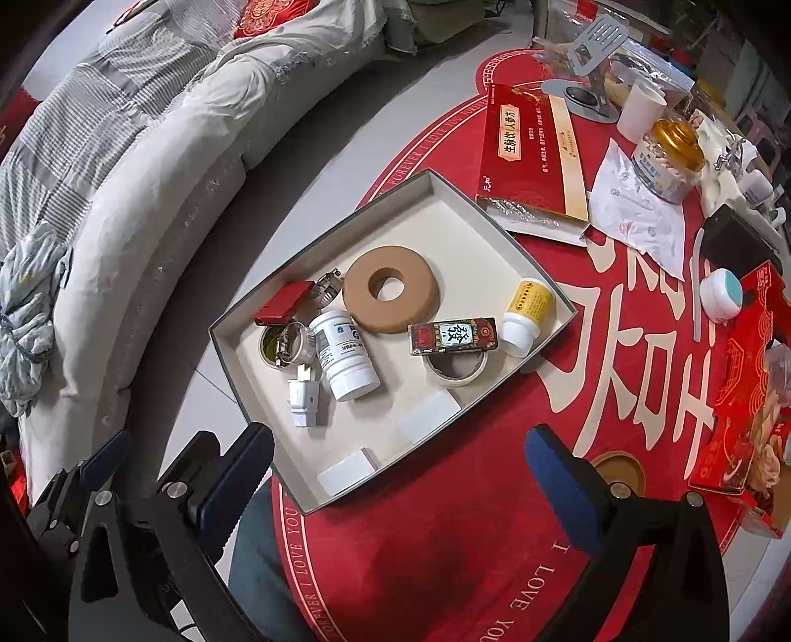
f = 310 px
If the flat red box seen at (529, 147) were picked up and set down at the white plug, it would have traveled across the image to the left.
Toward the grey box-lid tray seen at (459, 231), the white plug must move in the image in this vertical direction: up.
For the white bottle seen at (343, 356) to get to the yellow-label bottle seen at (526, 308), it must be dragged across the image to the right.
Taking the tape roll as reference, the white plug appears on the left side in the photo.
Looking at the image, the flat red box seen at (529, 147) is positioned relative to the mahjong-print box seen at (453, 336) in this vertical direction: up.
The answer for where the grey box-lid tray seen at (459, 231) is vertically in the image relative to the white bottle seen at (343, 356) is up.
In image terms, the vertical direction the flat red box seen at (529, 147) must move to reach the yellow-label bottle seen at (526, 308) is down.
